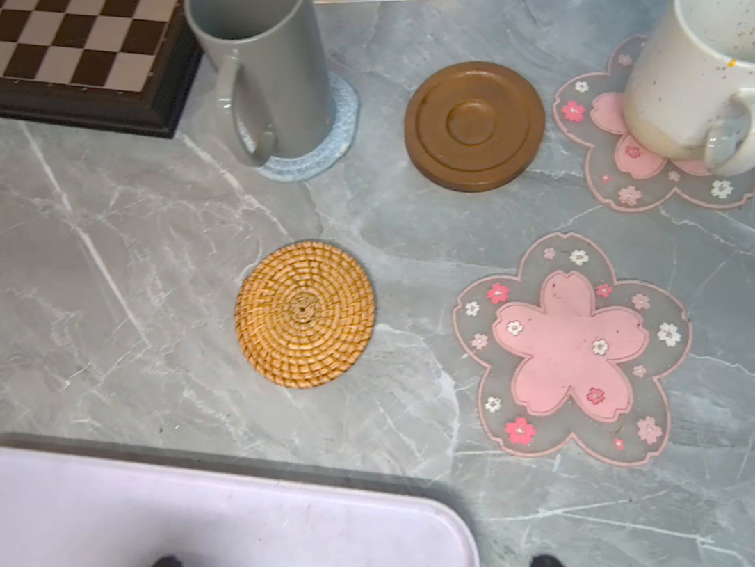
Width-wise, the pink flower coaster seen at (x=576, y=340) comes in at 15cm.
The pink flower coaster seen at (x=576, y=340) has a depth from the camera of 32cm.
